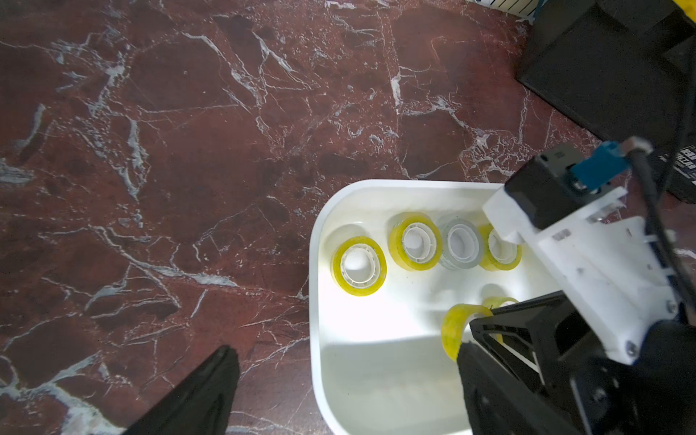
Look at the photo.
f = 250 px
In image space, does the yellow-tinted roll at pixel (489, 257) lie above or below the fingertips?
Above

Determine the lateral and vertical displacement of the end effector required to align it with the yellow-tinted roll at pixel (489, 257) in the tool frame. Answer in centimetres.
Right by 14.3 centimetres / down by 5.7 centimetres

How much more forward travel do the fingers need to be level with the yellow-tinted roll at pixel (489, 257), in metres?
About 0.139 metres

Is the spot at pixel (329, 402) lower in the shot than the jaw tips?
Yes

